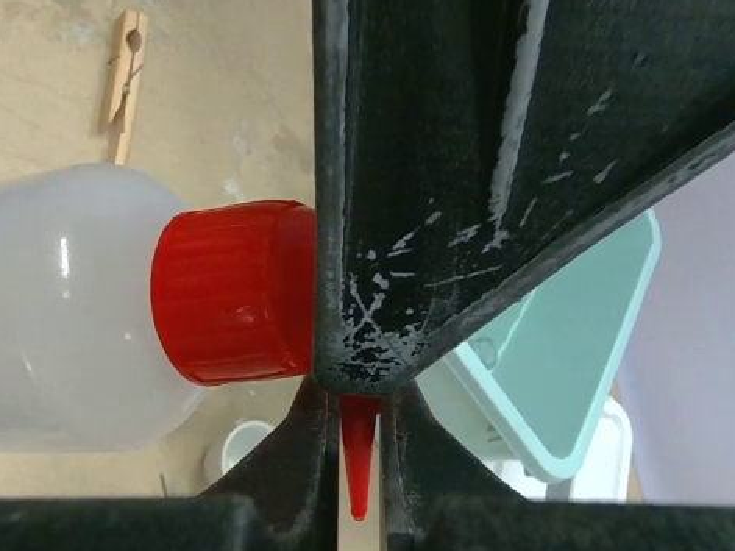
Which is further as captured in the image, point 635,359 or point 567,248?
point 635,359

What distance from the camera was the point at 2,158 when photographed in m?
0.37

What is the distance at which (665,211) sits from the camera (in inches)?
28.83

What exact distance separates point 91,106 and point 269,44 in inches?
6.56

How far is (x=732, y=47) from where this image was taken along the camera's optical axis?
0.07 m

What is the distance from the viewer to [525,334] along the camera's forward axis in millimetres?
540

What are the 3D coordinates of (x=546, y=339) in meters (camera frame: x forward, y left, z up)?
(0.513, -0.136, -0.049)

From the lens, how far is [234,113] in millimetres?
487

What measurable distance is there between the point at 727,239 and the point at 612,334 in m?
0.30

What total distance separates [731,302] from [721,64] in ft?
2.25

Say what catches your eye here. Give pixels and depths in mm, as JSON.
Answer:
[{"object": "red cap", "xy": [233, 294], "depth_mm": 112}]

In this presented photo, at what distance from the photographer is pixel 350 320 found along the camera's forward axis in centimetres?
9.6

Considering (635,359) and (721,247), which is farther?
(635,359)

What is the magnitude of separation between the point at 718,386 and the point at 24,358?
705 mm

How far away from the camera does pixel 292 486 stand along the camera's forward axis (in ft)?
0.26

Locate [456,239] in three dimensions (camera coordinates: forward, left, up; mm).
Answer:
(89, -12, 5)

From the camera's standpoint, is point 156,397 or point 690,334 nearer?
point 156,397

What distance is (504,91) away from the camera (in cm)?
8.0
